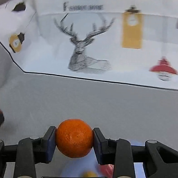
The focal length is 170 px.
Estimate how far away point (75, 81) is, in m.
0.446
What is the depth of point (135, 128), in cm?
32.2
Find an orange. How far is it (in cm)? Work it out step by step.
Pixel: (74, 138)
Endpoints: (74, 118), (74, 158)
Size in pixels = 158 - 118 = 40 px
Actual size ≈ 3.1 cm
Distance = focal length × actual size / size in pixels = 170 × 3.1 / 40 = 13.2 cm
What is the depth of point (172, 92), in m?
0.374
